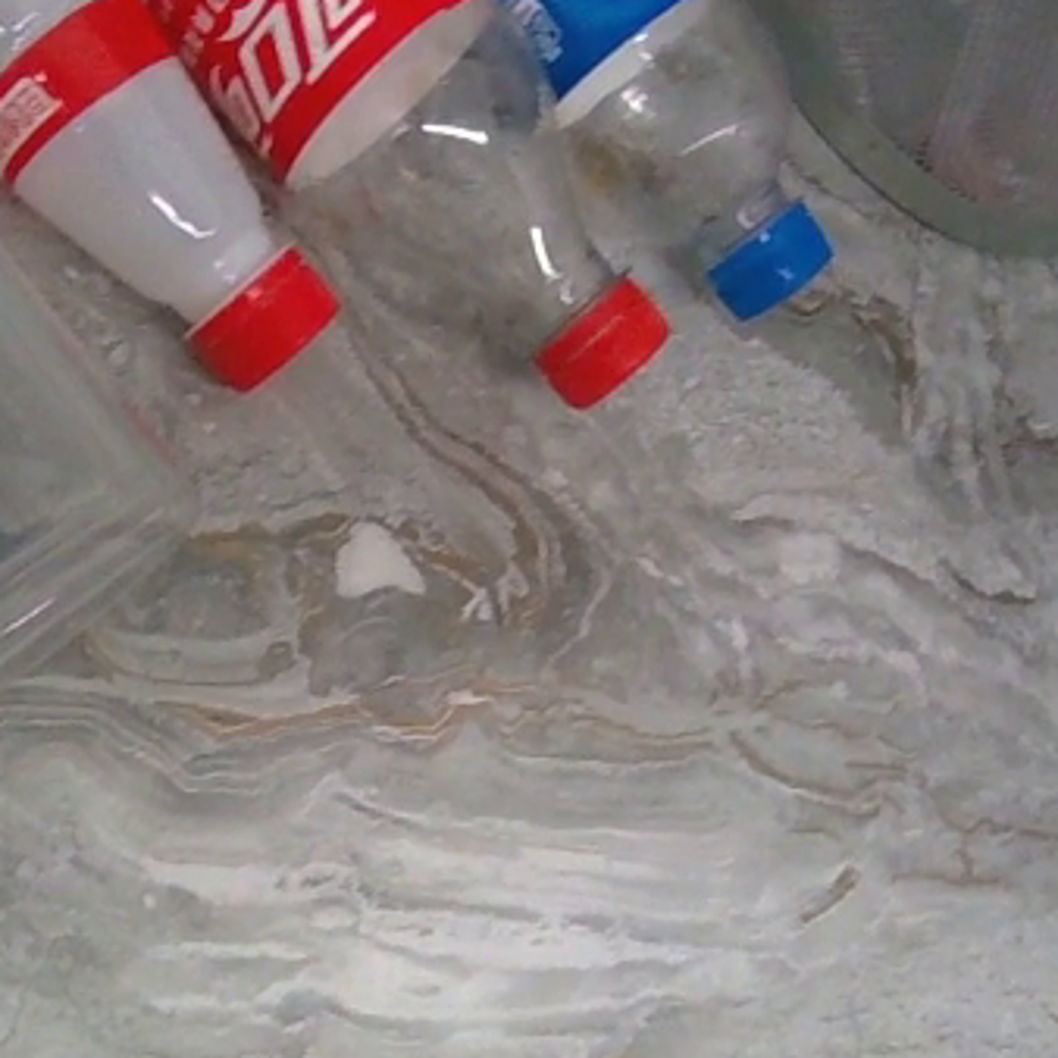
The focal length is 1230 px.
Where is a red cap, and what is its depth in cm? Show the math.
Location: (264, 327)
Endpoints: (211, 371), (320, 277)
Size in the image = √((320 - 211)² + (371 - 277)²) = 144 px
True size ≈ 3.0 cm
Distance from the camera = focal length · true size / size in the image = 1230 · 3.0 / 144 = 25.6 cm
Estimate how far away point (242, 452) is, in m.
0.273
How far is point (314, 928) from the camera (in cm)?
25.4
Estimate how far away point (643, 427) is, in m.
0.328
